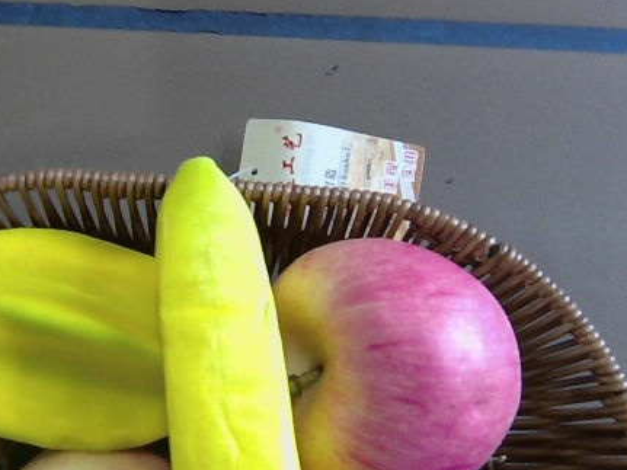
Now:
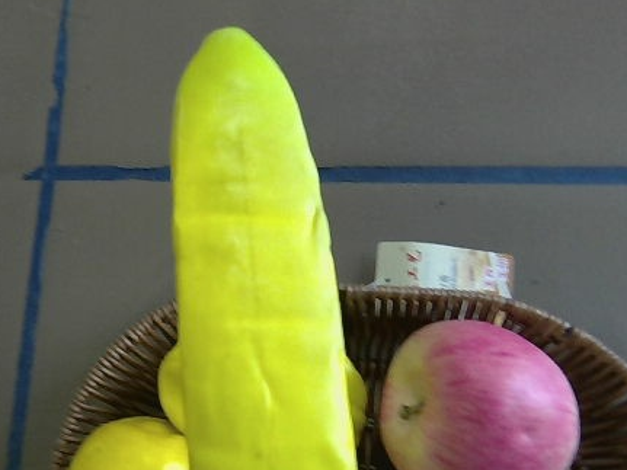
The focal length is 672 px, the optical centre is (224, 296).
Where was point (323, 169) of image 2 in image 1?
[176, 14]
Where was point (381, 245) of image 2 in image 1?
[251, 123]
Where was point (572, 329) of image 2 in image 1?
[499, 247]
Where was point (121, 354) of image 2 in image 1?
out of view
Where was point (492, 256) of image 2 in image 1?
[398, 148]
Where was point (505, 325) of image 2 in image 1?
[410, 239]
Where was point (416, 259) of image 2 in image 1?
[295, 145]
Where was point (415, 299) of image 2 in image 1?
[284, 198]
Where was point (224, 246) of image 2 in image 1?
moved
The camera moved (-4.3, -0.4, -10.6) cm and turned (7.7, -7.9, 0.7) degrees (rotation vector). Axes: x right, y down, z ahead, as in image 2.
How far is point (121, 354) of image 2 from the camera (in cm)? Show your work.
In image 1: out of view, so can't triangulate
Depth ~ 36.1 cm
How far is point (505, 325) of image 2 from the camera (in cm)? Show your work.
In image 1: (410, 239)
Lens distortion: small
Corrected for the turn = (410, 239) rotated by (-7.7, 7.9, -0.7) degrees = (514, 326)
Disparity in x = 514 - 505 = 9 px, too small to triangulate
Depth ~ 32.6 cm
